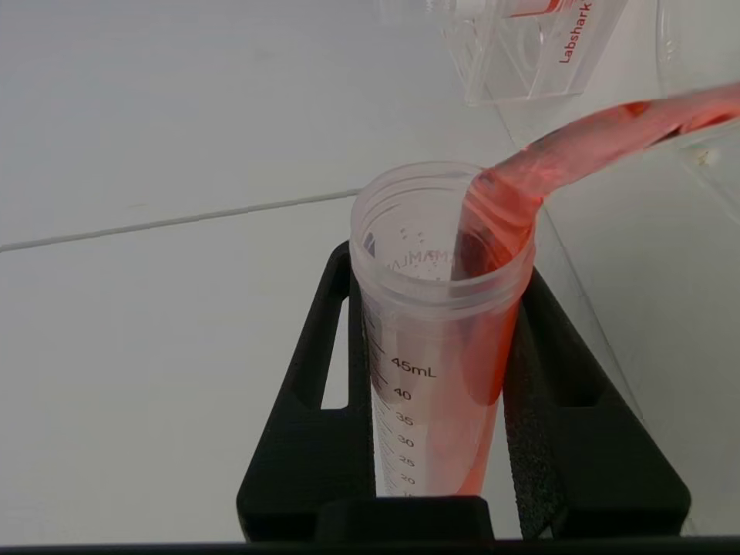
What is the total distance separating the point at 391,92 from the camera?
1.482 ft

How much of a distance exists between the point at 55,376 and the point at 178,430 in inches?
3.61

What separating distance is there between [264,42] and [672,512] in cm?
51.6

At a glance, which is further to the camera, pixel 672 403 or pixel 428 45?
pixel 428 45

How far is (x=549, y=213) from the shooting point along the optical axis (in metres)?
0.40

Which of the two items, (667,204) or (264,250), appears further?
(264,250)

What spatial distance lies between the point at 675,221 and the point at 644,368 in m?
0.10

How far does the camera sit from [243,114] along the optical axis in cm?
43.8

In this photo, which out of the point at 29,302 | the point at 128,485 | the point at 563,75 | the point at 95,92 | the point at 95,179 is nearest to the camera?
the point at 563,75

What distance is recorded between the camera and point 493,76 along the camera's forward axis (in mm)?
267

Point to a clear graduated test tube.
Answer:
(435, 339)

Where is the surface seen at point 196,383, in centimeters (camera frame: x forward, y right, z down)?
(32.4, -11.1, 6.8)

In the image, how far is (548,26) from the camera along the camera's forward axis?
0.789ft

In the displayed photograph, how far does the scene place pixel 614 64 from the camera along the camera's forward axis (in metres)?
0.26

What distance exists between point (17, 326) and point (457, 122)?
1.208 ft

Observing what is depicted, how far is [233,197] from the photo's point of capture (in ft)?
1.29

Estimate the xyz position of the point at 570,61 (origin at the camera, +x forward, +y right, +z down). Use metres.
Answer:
(0.256, 0.106, -0.114)

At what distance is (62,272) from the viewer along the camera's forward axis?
36.2 centimetres
